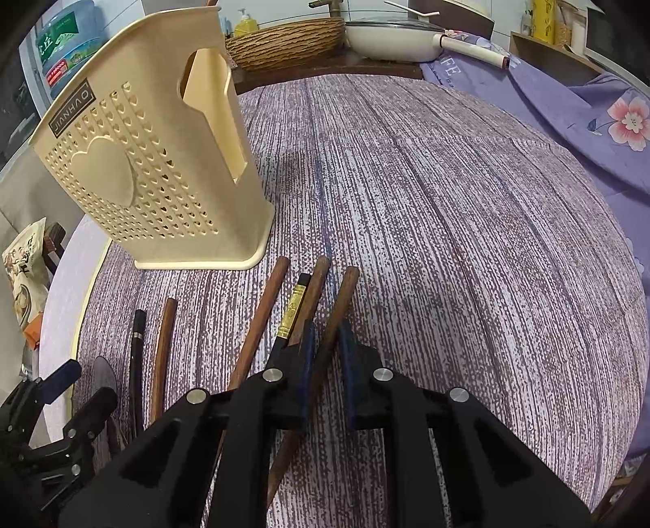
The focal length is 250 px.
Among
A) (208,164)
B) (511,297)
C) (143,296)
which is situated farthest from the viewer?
(143,296)

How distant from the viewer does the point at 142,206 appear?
0.114 meters

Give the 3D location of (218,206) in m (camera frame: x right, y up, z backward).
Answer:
(-0.055, 0.029, -0.120)

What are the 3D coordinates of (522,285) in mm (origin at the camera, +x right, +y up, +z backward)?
(129, -15, -125)

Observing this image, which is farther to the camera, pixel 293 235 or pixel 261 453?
pixel 293 235

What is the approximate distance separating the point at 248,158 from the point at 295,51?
62.6 centimetres

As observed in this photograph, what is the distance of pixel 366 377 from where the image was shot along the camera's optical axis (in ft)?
0.247

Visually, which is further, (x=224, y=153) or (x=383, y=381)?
(x=224, y=153)

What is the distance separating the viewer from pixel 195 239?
0.141m

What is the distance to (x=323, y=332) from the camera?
0.430ft

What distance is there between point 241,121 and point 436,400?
166 millimetres

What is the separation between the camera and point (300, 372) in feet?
0.258

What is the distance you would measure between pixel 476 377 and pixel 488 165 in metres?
0.199

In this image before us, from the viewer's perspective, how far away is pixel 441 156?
0.208m

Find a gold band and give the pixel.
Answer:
(291,312)

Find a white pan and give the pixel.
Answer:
(394, 36)

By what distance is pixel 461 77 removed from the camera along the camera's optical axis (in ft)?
1.389

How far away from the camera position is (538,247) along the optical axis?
0.138 meters

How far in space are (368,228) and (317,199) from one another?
0.050 m

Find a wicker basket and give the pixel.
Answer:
[284, 41]
